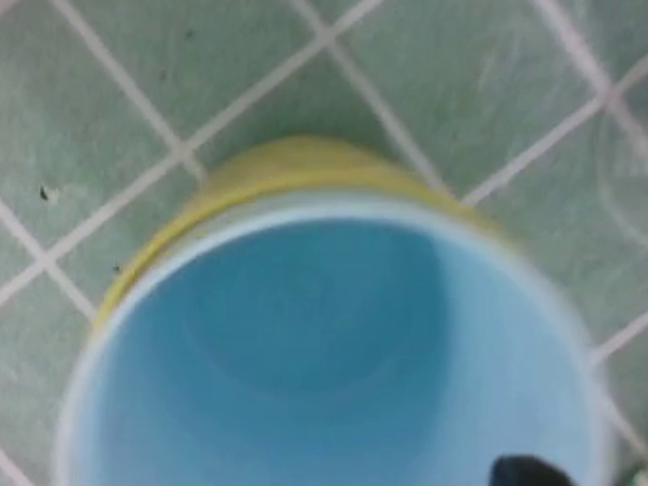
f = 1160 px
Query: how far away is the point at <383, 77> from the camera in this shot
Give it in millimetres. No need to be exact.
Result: About 256 millimeters.
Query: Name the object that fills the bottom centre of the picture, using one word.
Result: Cup
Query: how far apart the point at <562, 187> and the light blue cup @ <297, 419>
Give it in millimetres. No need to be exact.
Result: About 82 millimeters.
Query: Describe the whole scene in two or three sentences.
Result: A light blue, round, open container is seen from above, with a yellow one showing behind or beneath its rim. They are over a surface of green tiles with pale grout lines. A small dark shape pokes in at the bottom edge, and the picture is somewhat blurry.
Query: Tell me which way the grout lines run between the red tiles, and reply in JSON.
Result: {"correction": "the tiles are green, not red", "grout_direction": "diagonal"}
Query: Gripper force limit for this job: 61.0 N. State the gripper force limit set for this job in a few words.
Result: 61.0 N
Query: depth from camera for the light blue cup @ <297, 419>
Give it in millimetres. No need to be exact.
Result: About 263 millimeters.
